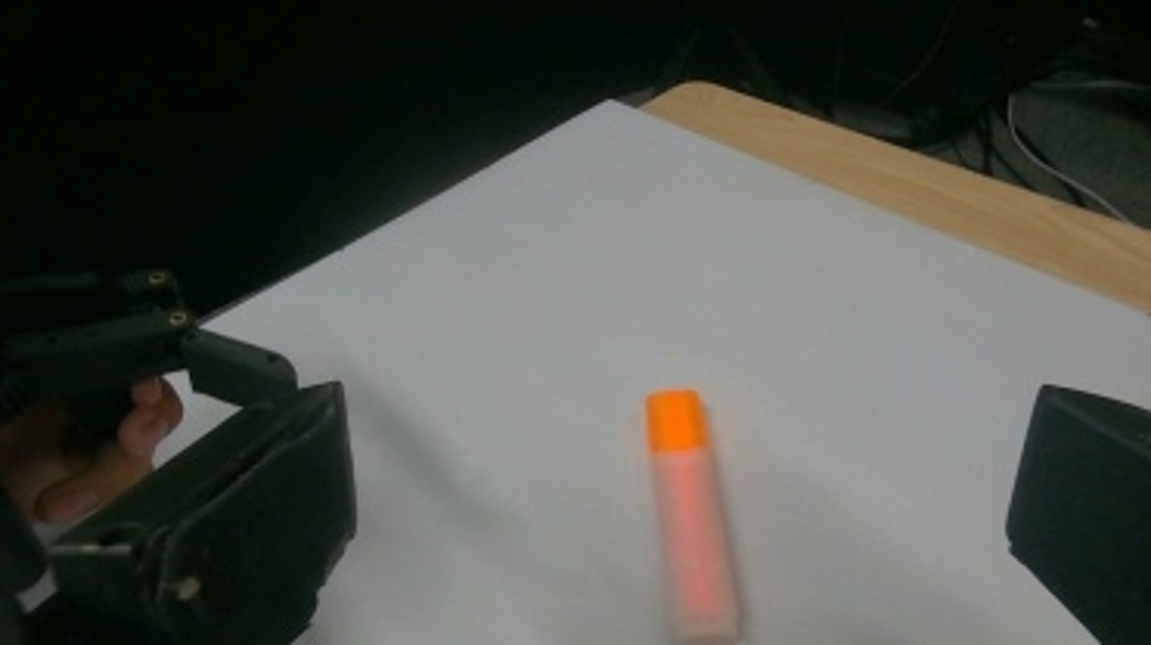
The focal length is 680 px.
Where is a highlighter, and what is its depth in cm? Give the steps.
Position in the image: (690, 516)
Edges: (659, 521), (724, 514)
Size in the image = √((724 - 659)² + (521 - 514)²) = 65 px
Physical size ≈ 2.6 cm
Depth = focal length · physical size / size in the image = 680 · 2.6 / 65 = 27.2 cm
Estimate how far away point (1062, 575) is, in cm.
8.2
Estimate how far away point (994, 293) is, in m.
0.353
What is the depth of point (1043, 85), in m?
1.644
